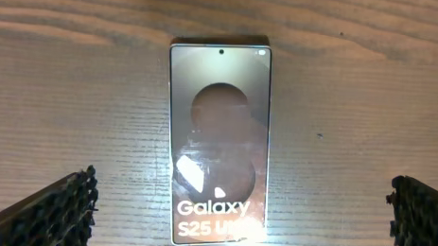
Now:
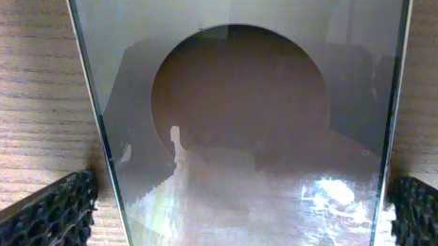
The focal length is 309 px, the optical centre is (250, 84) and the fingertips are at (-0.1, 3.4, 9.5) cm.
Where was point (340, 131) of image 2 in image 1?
[254, 117]
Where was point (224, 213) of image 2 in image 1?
[213, 153]
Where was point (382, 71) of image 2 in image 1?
[266, 101]
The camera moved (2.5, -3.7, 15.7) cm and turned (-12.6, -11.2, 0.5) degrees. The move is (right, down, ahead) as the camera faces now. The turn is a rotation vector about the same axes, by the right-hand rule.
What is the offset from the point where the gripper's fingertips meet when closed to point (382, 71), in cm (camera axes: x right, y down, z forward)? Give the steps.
Match in image 1: (266, 101)
Lens distortion: small
Corrected for the turn = (266, 101) rotated by (12.6, 11.2, -0.5) degrees = (329, 31)
Shift in x = 329 - 382 = -53 px
Pixels from centre = 329 - 250 = 79 px
Depth = (focal length · move right - pixels from centre · move ahead) / shift = (309 · 2.5 - 79 · 15.7) / (-53) = (772.5 - 1240.3) / (-53) = -467.8 / (-53) = 8.8 cm
Right of the camera = (x - centre x) · depth / focal length = (382 - 250) · 8.8 / 309 = 3.8 cm
Down from the camera = (y - centre y) · depth / focal length = (71 - 84) · 8.8 / 309 = -0.4 cm
From the fingertips = (right, down, depth) - fingertips = (3.8, -0.4, 8.8) - (-0.1, 3.4, 9.5) = (3.9, -3.8, -0.7) cm
If I closed now, would that point be between the fingertips? no
